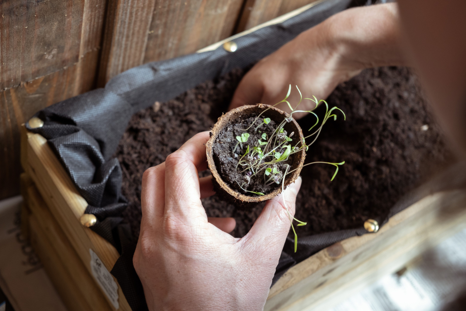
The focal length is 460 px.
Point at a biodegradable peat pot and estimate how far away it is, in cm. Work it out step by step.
Location: (232, 121)
Endpoints: (222, 197), (279, 110)
Span in pixels = √((279 − 222)² + (197 − 110)²) = 104 px
Real span ≈ 6.0 cm
Distance from the camera = focal length × real span / span in pixels = 460 × 6.0 / 104 = 26.5 cm
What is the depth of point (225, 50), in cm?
39.4
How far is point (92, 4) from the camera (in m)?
0.310
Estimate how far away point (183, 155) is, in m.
0.262
